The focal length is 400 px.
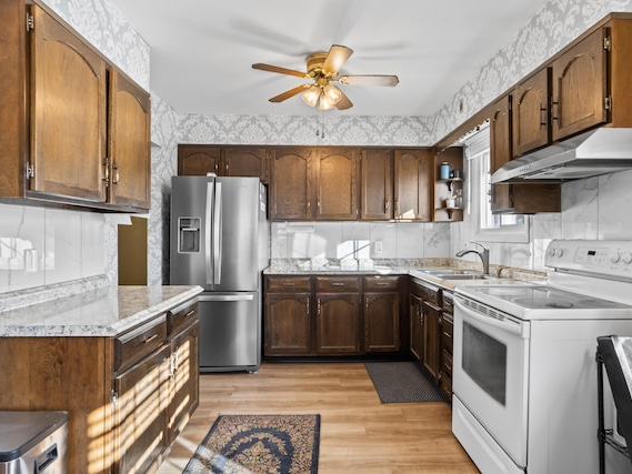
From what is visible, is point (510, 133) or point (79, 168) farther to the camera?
point (510, 133)

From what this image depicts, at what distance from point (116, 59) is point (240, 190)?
1.51 metres

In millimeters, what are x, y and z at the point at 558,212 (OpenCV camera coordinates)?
(1489, -150, 2388)

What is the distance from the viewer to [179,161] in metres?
4.24

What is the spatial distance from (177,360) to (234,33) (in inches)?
78.8

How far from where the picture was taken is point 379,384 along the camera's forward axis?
129 inches

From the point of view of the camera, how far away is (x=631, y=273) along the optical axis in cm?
168

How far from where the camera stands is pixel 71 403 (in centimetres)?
147

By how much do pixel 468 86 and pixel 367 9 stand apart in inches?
55.0

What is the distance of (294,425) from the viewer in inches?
102

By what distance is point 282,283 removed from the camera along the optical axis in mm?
3883

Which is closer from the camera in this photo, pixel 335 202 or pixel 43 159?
pixel 43 159

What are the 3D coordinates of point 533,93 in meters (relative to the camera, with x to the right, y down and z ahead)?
(1.22, -0.81, 2.19)

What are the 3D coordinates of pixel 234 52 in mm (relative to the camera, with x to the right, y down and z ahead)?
(-563, -1285, 2787)

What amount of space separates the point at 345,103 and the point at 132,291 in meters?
1.97

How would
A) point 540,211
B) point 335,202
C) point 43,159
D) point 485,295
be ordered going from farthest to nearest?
point 335,202
point 540,211
point 485,295
point 43,159

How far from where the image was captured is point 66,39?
5.68 ft

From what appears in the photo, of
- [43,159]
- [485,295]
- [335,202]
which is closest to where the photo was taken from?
[43,159]

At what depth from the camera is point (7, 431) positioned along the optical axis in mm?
1328

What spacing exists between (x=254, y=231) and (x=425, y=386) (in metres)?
1.98

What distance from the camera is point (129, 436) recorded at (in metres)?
1.64

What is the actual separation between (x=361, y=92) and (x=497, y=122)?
4.21 feet

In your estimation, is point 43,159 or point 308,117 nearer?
point 43,159
